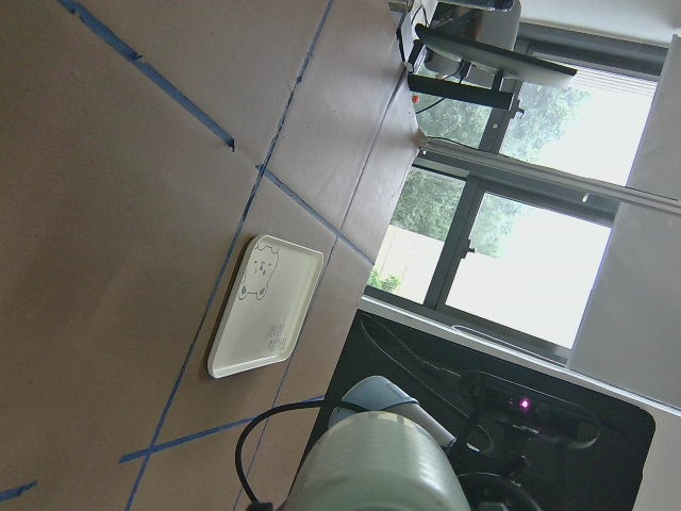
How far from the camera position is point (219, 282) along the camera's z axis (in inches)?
26.10

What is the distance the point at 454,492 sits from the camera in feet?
0.52

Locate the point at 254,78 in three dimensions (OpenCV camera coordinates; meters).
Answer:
(-0.102, -0.214, 0.587)

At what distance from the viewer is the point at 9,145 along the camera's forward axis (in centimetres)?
34.1

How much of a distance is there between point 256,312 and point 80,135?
456mm

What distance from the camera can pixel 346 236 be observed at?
43.86 inches

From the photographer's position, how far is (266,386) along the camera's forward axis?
954mm

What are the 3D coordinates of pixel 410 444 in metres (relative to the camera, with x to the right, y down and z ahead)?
(0.023, 0.063, 0.168)

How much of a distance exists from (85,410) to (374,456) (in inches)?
17.52

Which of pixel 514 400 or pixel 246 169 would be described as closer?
pixel 514 400

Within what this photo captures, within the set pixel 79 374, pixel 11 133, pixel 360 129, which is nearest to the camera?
pixel 11 133

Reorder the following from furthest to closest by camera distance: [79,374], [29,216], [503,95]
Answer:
[503,95] → [79,374] → [29,216]

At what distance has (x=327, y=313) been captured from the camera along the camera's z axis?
45.82 inches

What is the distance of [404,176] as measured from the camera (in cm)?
144.5

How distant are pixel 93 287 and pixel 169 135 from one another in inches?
6.38

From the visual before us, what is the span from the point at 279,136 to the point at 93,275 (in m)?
0.33

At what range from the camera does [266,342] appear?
88.1 centimetres

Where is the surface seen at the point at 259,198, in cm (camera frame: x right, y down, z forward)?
(-11.4, -8.3, 68.8)

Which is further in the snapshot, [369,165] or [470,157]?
[470,157]

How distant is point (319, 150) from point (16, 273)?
532 mm

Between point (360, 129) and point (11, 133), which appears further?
point (360, 129)

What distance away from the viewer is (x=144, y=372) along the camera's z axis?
0.57m
